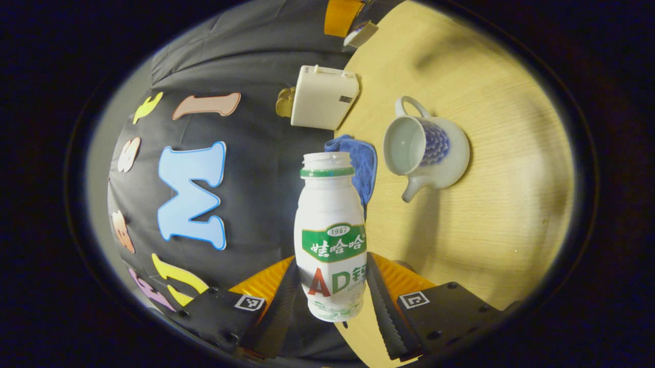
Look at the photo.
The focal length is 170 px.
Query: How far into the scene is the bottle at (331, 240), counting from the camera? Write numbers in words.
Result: Ten centimetres.
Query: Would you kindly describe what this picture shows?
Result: A fisheye view shows a gripper at a white and green bottle, with a white and blue pot-like vessel on a pale wooden surface and colourful letters on dark cloth.
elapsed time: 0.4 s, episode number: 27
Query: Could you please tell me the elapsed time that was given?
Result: The elapsed time given is 0.4 s.
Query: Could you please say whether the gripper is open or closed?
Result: Closed around a bottle
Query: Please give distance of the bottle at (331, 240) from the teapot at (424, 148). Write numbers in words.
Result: Eleven centimetres.
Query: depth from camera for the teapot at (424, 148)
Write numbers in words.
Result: Twelve centimetres.
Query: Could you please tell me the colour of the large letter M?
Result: The large letter M is light blue.
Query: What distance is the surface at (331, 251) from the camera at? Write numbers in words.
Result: Ten centimetres.
